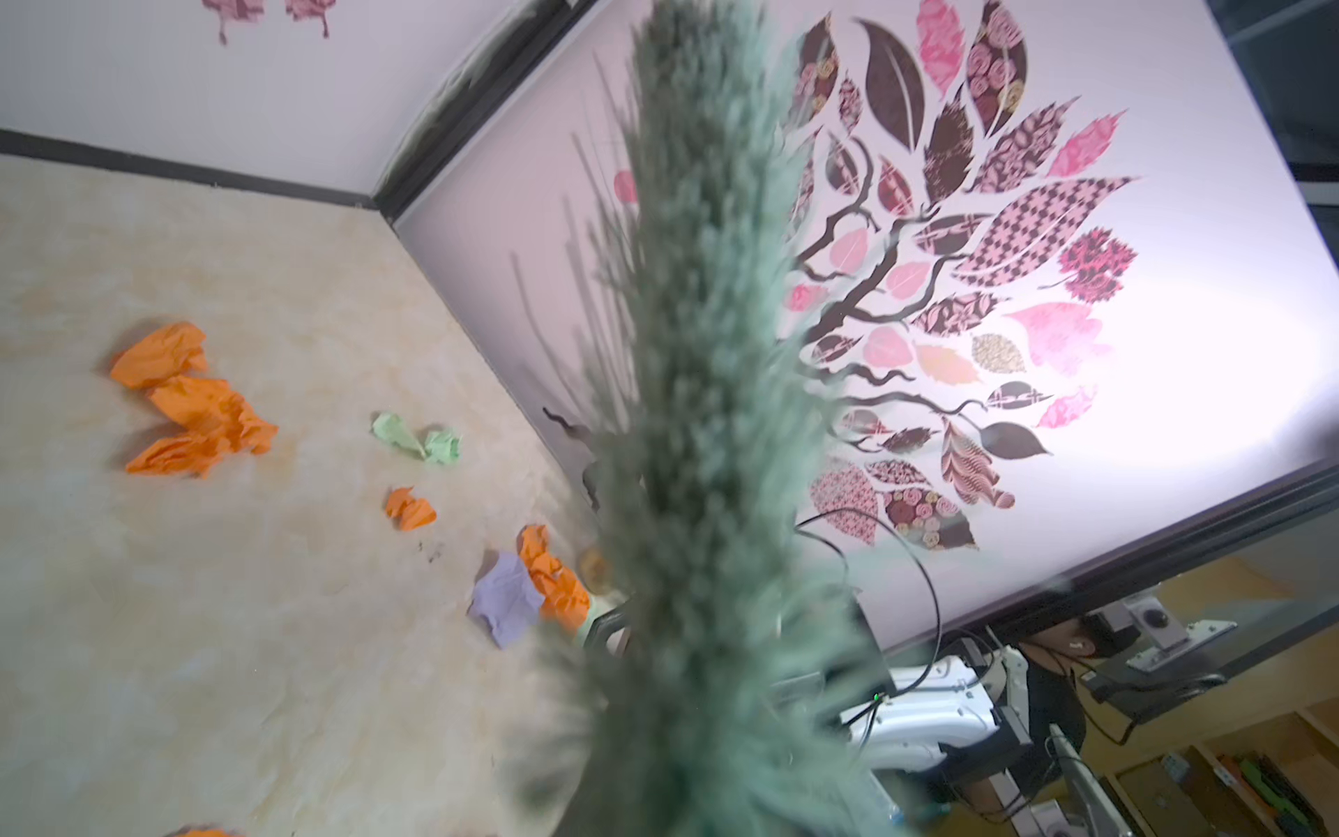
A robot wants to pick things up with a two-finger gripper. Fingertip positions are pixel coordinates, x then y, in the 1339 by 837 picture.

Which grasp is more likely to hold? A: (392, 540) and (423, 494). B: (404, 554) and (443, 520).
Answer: A

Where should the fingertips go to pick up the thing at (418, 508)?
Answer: [[379, 518], [439, 513]]

